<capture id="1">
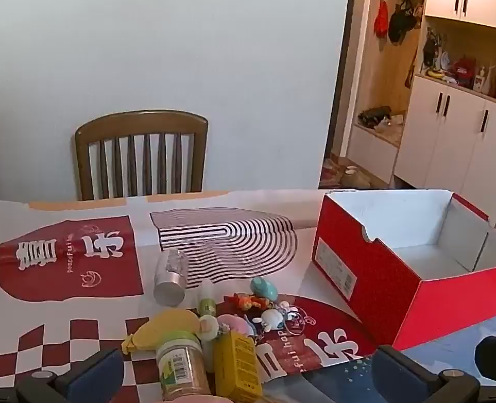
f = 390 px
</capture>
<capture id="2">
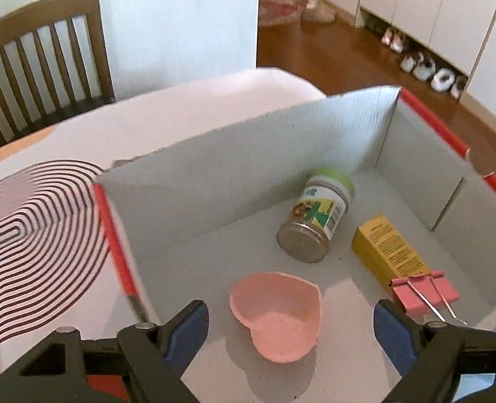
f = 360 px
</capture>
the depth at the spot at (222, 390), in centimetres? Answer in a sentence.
That's 24.8 cm.

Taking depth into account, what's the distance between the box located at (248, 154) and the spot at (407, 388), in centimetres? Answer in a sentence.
I'd say 24.9 cm.

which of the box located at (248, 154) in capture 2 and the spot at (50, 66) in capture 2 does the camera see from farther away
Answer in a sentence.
It's the spot at (50, 66) in capture 2.

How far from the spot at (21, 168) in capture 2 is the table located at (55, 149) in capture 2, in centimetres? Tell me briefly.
Just about 5.1 cm.

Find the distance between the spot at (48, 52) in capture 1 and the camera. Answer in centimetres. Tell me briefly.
Around 106.8 cm.

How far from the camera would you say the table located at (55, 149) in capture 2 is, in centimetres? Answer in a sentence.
The table located at (55, 149) in capture 2 sits about 41.7 cm away.

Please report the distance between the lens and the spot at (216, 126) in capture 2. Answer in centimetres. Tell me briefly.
43.1 cm or so.

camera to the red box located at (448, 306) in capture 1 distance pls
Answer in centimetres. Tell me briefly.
Depth: 40.4 cm.

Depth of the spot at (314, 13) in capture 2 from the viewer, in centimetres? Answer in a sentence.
The camera is 235.3 cm from the spot at (314, 13) in capture 2.

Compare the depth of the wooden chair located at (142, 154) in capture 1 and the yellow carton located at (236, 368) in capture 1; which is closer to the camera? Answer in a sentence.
It's the yellow carton.

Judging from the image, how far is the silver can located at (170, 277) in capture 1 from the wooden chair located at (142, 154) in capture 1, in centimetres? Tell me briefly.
roughly 96.5 cm

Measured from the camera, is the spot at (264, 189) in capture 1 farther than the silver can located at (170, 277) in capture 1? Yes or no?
Yes

